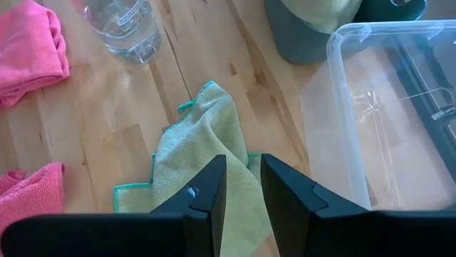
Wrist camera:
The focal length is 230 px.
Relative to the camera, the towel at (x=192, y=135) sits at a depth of 295 millimetres.
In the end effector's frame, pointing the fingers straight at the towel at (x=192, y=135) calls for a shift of 55 millimetres left and 59 millimetres down.
